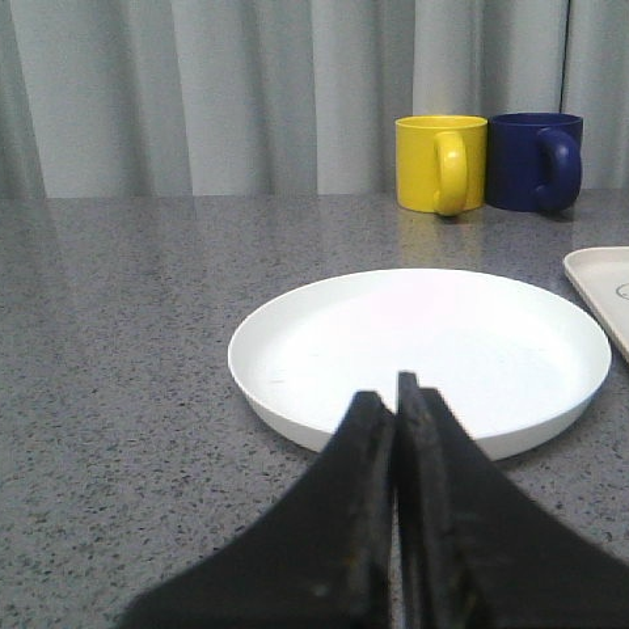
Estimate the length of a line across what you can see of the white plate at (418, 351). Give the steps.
True size ≈ 17.7 cm
Edges: (227, 353), (608, 370)
Apparent size = √((608 - 227)² + (370 - 353)²) = 381 px
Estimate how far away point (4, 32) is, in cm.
65.2
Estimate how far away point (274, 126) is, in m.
0.706
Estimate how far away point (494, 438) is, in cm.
24.1
